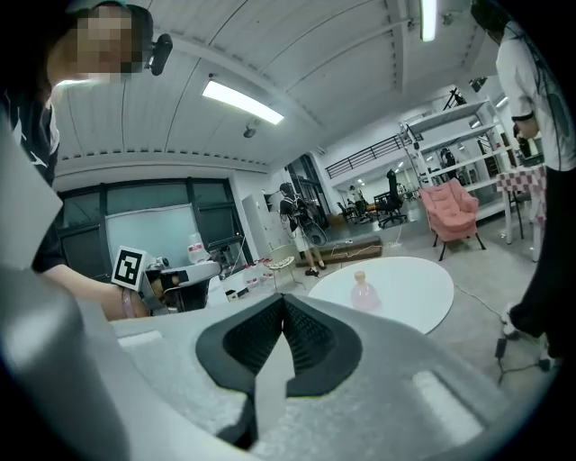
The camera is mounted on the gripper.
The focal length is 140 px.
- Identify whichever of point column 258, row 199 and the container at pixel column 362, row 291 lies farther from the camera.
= point column 258, row 199
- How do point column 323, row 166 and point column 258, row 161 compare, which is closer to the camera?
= point column 258, row 161
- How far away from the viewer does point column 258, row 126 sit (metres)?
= 2.17
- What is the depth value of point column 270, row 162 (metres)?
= 3.71
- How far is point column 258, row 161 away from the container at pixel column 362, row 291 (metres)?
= 3.80
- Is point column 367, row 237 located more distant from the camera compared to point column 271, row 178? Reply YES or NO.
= NO
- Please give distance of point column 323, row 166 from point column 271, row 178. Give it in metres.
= 4.19
